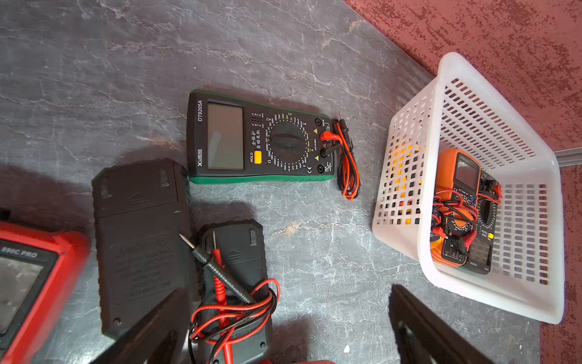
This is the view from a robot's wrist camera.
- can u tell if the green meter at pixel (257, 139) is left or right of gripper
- Should be left.
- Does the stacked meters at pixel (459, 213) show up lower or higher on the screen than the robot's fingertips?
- In the picture, the stacked meters at pixel (459, 213) appears higher than the robot's fingertips.
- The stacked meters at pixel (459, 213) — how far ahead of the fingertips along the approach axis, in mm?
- 194 millimeters along the approach axis.
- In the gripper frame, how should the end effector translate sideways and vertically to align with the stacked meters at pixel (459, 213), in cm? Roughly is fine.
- Move the gripper 26 centimeters right and 9 centimeters down.
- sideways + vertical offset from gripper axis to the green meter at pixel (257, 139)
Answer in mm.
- To center the green meter at pixel (257, 139) on the tool axis, the gripper moves 33 millimeters left and 26 millimeters up.
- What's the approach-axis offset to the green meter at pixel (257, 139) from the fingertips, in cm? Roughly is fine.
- Roughly 15 centimeters ahead of the tips.
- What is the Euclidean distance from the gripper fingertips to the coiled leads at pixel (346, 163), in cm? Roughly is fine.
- Distance is 20 centimeters.
